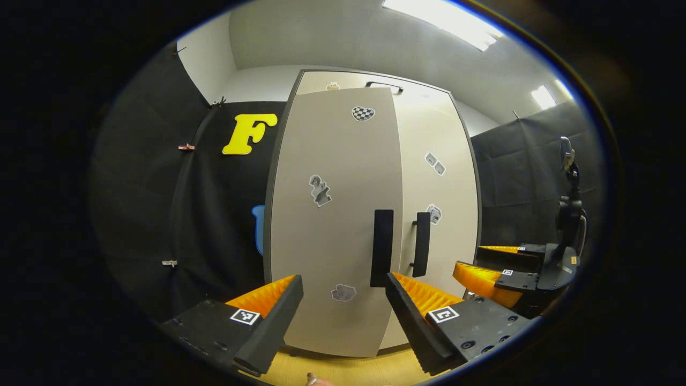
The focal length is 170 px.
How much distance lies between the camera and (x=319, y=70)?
1.380 ft

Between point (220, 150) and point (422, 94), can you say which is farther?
point (220, 150)

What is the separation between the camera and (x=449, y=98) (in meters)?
0.432

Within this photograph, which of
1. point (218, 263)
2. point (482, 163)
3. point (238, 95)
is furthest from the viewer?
point (482, 163)

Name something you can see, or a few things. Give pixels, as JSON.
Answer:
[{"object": "black stand", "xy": [568, 209]}]

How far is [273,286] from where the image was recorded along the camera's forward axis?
11.6 cm

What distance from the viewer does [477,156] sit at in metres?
1.082

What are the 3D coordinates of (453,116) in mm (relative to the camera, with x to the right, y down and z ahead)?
(359, -293, 412)

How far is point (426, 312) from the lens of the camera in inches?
2.81

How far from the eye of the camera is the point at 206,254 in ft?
2.082

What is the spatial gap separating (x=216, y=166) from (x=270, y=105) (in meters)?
0.507

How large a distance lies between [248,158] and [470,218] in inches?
37.40

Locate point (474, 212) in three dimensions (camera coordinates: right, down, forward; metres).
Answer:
(0.346, 0.048, 0.354)

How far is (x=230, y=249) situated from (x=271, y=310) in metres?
0.820

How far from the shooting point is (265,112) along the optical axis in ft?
2.659

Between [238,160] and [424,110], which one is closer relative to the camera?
[424,110]

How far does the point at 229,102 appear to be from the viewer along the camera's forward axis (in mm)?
765

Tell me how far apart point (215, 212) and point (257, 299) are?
83.1 cm
